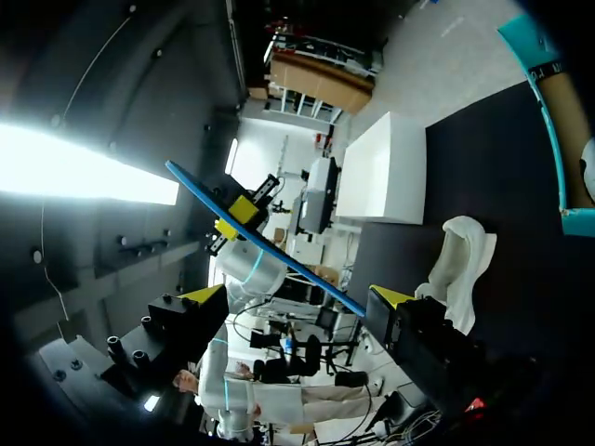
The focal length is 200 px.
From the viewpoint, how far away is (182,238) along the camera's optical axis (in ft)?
14.378

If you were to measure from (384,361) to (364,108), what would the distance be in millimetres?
3693

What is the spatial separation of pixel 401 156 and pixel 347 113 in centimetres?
422.9

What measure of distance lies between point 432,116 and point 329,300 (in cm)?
242.4

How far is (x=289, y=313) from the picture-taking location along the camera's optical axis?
228.1 cm

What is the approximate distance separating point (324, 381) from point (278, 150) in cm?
511.5

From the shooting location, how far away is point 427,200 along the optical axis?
464mm

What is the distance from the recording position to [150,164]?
2533 millimetres

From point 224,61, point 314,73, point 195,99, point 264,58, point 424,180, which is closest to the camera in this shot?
point 424,180

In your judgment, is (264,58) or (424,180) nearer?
(424,180)

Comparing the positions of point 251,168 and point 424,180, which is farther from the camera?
point 251,168

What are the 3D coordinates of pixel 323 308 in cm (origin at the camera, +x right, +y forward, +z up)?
(26.2, 197.8, -96.5)

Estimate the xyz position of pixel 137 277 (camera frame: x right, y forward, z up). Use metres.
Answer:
(-2.351, 2.051, -0.845)

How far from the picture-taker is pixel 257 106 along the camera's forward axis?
4.689 metres

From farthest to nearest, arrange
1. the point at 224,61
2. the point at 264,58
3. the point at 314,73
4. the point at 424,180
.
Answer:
the point at 264,58 → the point at 224,61 → the point at 314,73 → the point at 424,180

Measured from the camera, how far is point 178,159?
11.353 feet

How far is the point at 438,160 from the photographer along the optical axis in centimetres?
42.5

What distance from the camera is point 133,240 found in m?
2.377

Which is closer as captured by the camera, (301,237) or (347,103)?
(347,103)

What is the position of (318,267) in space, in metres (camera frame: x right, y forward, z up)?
(0.341, 3.383, -0.841)

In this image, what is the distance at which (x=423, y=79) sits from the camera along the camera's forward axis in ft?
4.432

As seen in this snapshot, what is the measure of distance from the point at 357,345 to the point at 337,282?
107.4 cm

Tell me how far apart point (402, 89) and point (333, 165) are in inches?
57.91
